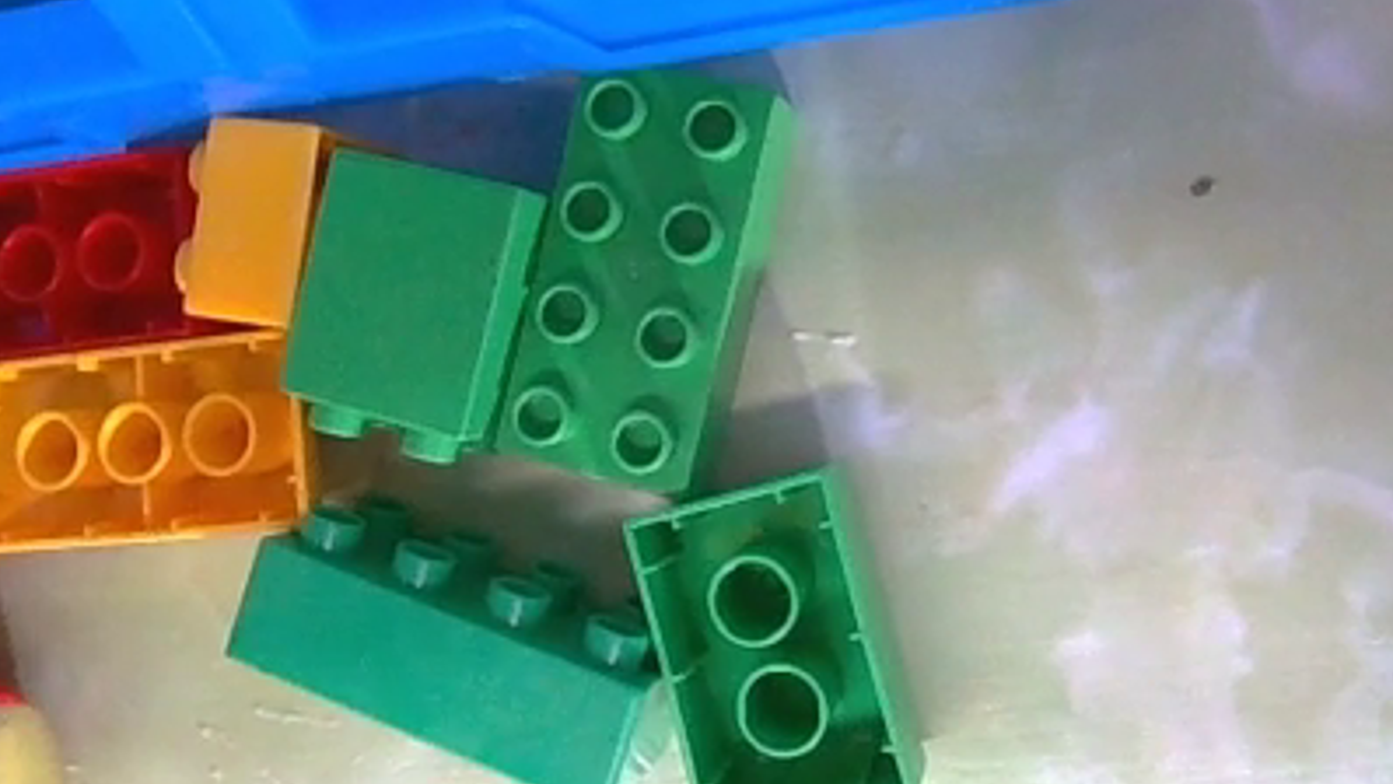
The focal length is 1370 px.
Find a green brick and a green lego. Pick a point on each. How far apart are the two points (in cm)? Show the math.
Green brick: pixel (673, 173), depth ≈ 20.8 cm
Green lego: pixel (757, 589), depth ≈ 20.5 cm
Gap in the image plane ≈ 6.4 cm
Depth gap = 20.8 - 20.5 = 0.3 cm
Distance = √(gap in the image plane² + depth gap²) = √(6.4² + 0.3²) = 6.4 cm
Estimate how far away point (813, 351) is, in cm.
22.1
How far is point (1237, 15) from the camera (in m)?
0.211
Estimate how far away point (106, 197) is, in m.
0.232
